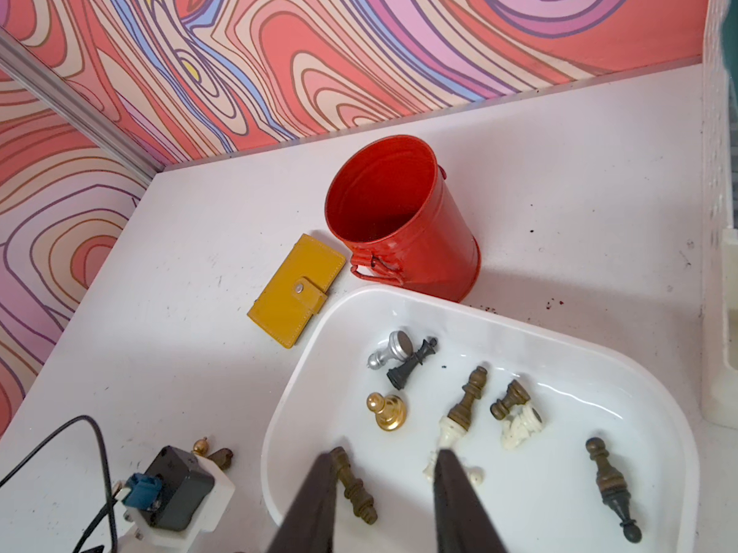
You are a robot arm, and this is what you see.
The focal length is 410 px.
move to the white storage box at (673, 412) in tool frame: Right: 14.2 cm; down: 7.7 cm; forward: 8.6 cm
